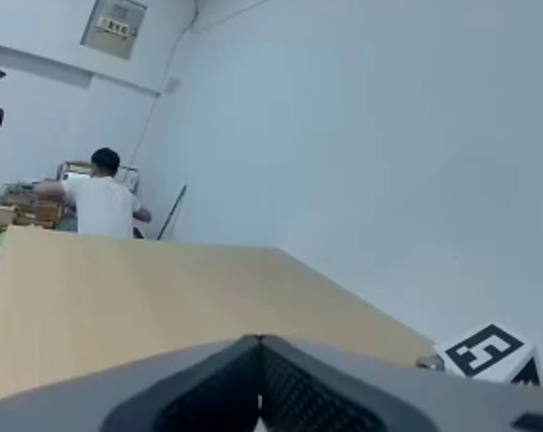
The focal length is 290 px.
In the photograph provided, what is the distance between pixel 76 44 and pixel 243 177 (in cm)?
198.3

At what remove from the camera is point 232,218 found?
157.7 cm

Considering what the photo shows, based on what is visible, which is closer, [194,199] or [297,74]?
[297,74]

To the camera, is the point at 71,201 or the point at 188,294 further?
the point at 71,201

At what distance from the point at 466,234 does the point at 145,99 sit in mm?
2698

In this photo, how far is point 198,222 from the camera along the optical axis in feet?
6.000

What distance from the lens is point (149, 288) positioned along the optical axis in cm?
61.2

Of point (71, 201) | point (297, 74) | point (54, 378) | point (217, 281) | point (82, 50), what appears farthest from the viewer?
point (82, 50)

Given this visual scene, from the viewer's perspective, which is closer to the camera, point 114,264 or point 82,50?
point 114,264

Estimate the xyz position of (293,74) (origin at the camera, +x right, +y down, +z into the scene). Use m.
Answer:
(0.116, -0.708, 1.332)

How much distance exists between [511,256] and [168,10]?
3.086 m

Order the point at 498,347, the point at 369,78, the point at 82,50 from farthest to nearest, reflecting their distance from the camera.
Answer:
the point at 82,50 → the point at 369,78 → the point at 498,347

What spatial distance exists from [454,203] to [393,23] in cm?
74.4

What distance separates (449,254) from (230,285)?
65.6cm

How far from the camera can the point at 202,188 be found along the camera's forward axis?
1.840m

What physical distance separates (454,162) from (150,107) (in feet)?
8.422

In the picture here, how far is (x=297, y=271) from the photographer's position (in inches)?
41.78

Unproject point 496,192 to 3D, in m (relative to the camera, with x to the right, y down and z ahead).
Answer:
(0.651, -0.059, 0.715)

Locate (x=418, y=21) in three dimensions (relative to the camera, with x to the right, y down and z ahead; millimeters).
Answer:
(566, -720, 880)

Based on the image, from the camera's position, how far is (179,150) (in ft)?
7.087

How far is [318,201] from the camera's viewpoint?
1178mm

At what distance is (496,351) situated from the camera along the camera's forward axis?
0.191 m

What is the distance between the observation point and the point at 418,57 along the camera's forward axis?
2.915 feet
